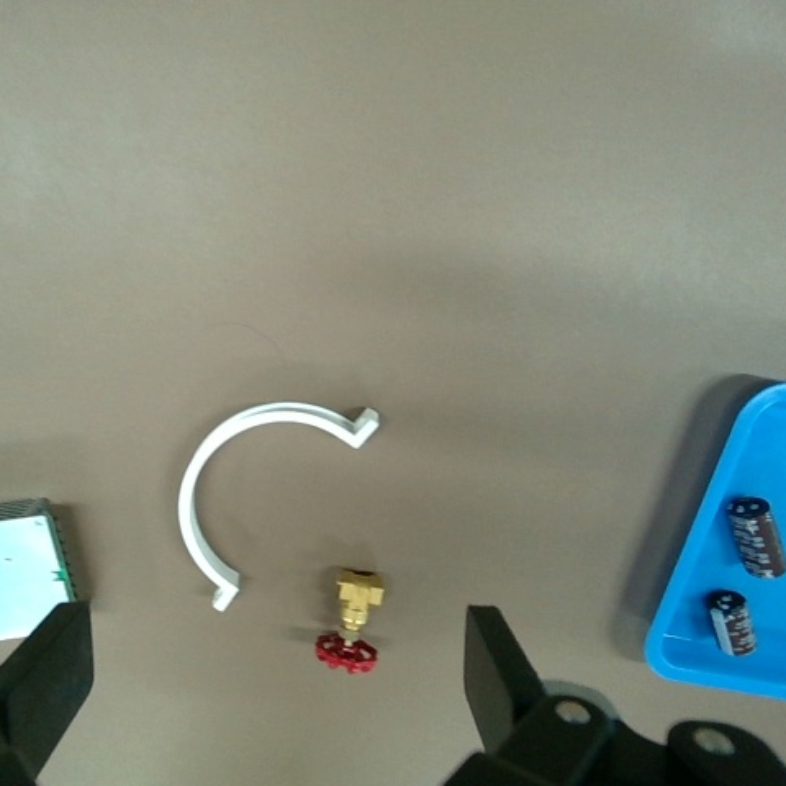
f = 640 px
The electrolytic capacitor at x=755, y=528 would vanish from the frame earliest under a pan in which direction, right or left?
Answer: Left
If the image were rotated 180 degrees, which side would the electrolytic capacitor be on, left or right?
Answer: Left
Would panning the wrist camera slightly right bring the tray at x=780, y=451 nearer the image centre?
Answer: Yes
